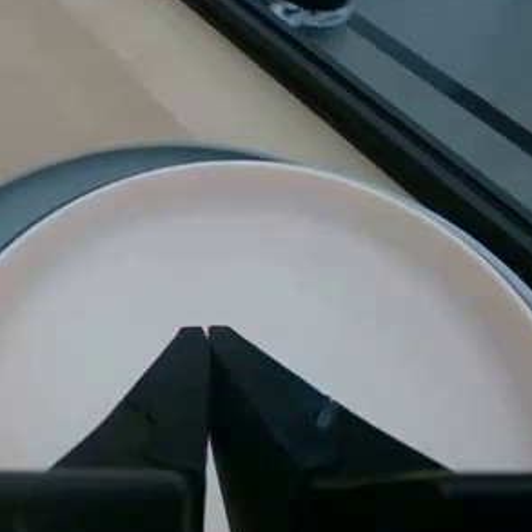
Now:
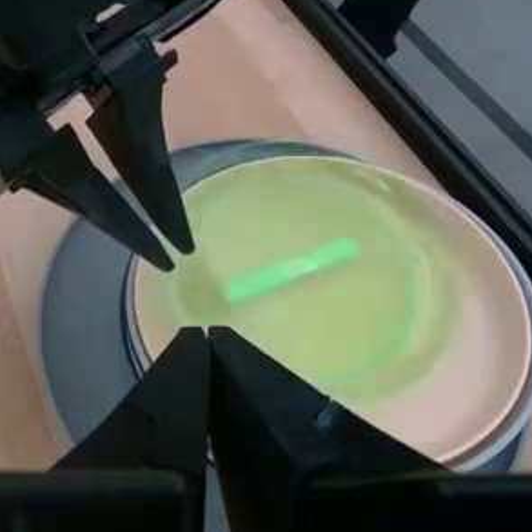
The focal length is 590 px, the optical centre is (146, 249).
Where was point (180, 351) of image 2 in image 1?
on the gripper
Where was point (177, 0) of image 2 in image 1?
moved
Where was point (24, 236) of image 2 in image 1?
out of view
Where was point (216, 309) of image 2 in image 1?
hidden
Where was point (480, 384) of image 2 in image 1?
out of view
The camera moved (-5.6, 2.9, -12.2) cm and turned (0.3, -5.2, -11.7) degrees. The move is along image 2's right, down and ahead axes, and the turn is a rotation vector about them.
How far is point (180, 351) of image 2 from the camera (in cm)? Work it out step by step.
Same point in image 1: it moves with the camera, so can't triangulate
Estimated depth ~ 9.3 cm
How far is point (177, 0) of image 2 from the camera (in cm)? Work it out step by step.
Same point in image 1: it moved, so can't triangulate
Estimated depth ~ 22.3 cm
